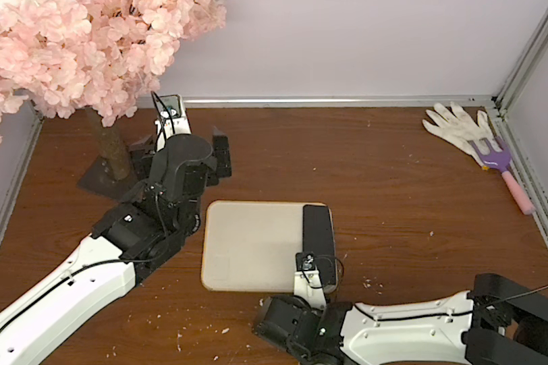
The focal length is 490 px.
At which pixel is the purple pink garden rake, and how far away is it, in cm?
(499, 158), 111.1 cm
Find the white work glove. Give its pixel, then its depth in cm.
(453, 127), 117.9 cm
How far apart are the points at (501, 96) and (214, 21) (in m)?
0.806
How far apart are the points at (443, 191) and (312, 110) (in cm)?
36.1
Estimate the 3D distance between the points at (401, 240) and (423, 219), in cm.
7.9
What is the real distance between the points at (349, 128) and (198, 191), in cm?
69.1
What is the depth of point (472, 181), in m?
1.081
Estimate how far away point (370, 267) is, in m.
0.956
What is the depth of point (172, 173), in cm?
53.7
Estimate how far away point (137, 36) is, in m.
0.736
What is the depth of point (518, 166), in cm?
113.5
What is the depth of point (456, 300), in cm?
51.2
